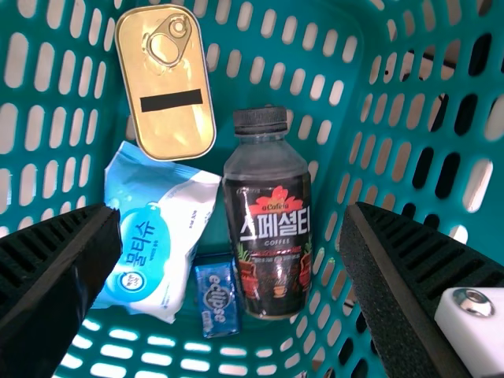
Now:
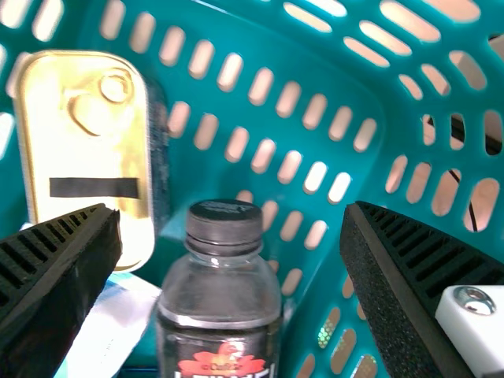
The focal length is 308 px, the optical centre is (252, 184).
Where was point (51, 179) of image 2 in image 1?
[141, 99]
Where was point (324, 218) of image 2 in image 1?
[328, 118]
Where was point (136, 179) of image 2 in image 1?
[199, 90]
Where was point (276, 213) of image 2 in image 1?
[293, 118]
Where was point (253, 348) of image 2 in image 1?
[293, 191]
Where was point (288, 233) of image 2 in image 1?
[303, 133]
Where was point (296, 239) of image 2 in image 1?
[310, 137]
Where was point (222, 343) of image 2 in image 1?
[273, 189]
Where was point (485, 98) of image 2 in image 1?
out of view
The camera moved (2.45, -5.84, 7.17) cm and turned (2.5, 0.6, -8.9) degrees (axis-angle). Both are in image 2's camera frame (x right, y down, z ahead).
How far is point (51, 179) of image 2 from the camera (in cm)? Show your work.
Same point in image 1: (141, 99)
Lens distortion: small
Without the rotation = (141, 99) rotated by (-2.5, -0.6, 8.9) degrees = (152, 97)
Parallax in x = 152 - 51 = 101 px
Pixels from centre = 152 - 252 = -100 px
Depth = (focal length * move right - pixels from centre * move ahead) / parallax = (308 * 2.45 - (-100) * 7.17) / 101 = (754.6 - (-717)) / 101 = 1471.6 / 101 = 14.6 cm
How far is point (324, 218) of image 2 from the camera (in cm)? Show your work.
Same point in image 1: (328, 118)
Lens distortion: small
Without the rotation = (328, 118) rotated by (-2.5, -0.6, 8.9) degrees = (332, 144)
Parallax in y = 144 - 218 = -74 px
Pixels from centre = 144 - 184 = -40 px
Depth = (focal length * move down - pixels from centre * move ahead) / parallax = (308 * (-5.84) - (-40) * 7.17) / (-74) = (-1798.72 - (-286.8)) / (-74) = -1511.92 / (-74) = 20.4 cm
